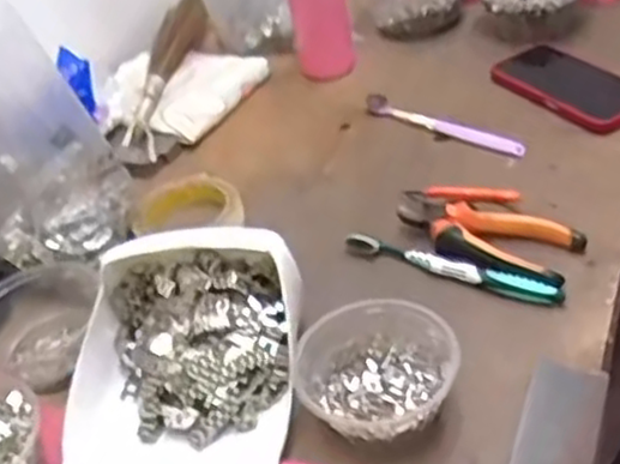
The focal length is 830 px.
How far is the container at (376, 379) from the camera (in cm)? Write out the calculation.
Edge pixels: (293, 370), (458, 370)
Actual span across the line of sight ≈ 11.0 cm
Apparent span = 458 - 293 = 165 px
Distance = focal length × actual span / apparent span = 830 × 11.0 / 165 = 55.3 cm
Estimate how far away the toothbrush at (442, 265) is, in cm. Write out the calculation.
Edge pixels: (346, 244), (564, 299)
Actual span across the line of sight ≈ 17.8 cm
Apparent span = √((564 - 346)² + (299 - 244)²) = 225 px
Distance = focal length × actual span / apparent span = 830 × 17.8 / 225 = 65.7 cm
